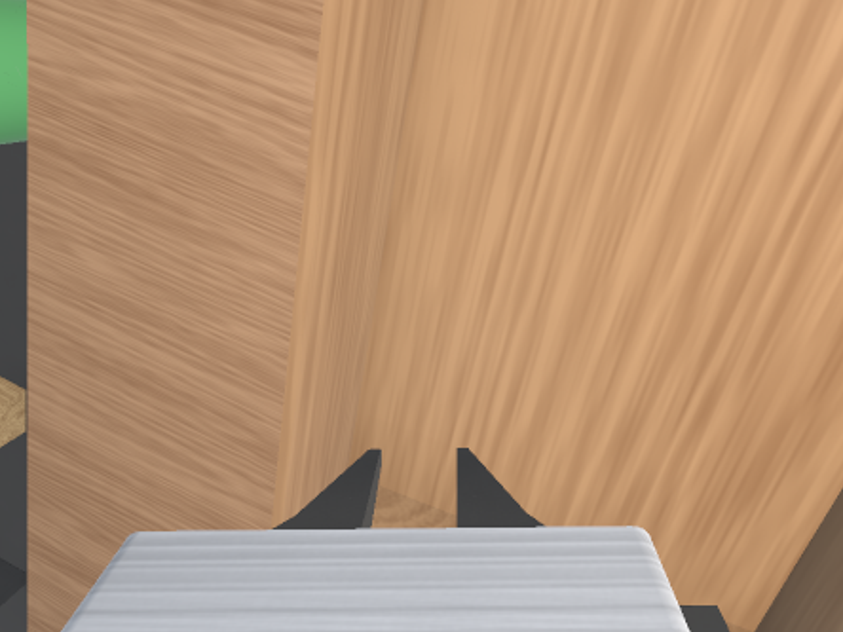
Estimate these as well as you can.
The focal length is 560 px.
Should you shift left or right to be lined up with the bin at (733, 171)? right
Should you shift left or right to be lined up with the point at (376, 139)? left
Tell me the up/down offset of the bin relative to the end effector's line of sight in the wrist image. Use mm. 53 up
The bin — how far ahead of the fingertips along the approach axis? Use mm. 86
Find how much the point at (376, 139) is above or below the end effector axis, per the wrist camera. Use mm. 63 up
